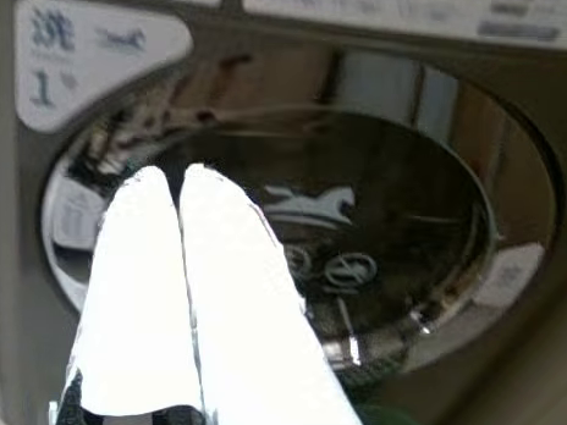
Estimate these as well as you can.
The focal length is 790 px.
Question: How far is point column 47, row 325 from me, looking through this camera? Measure in millimetres. Format: JSON
Answer: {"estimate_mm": 954}

Question: How far is point column 343, row 198 from me, looking through this camera? Measure in millimetres. Format: JSON
Answer: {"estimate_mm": 807}

Question: How far is point column 460, row 263 from me, looking through this camera? Measure in millimetres. Format: JSON
Answer: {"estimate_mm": 888}

Question: How far is point column 47, row 12 from me, looking through this camera? Measure in millimetres. Format: JSON
Answer: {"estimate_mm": 618}

Question: How far is point column 372, row 89 from me, looking through this camera? Measure in millimetres. Format: JSON
Answer: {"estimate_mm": 695}

Question: How far is point column 419, row 109 from me, looking through this camera? Measure in millimetres. Format: JSON
Answer: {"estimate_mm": 717}

Question: I want to know how far point column 34, row 0 is from the camera. Measure in millimetres. Format: JSON
Answer: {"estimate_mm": 610}

